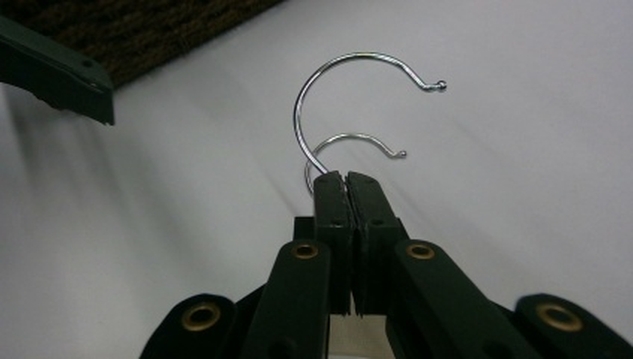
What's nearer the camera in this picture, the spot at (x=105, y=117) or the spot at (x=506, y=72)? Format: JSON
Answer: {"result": "spot at (x=105, y=117)"}
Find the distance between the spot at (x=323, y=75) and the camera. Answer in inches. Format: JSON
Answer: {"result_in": 7.8}
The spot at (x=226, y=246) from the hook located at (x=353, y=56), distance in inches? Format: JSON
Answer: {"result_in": 5.3}
